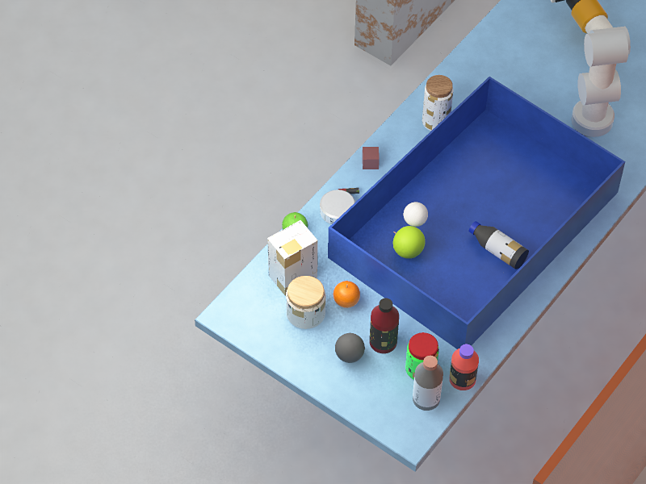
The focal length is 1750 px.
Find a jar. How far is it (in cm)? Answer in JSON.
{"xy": [420, 351], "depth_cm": 380.0}
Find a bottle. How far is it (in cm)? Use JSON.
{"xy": [427, 384], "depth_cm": 374.5}
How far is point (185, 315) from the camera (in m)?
4.759
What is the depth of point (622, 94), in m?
4.364
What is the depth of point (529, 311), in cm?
398.7
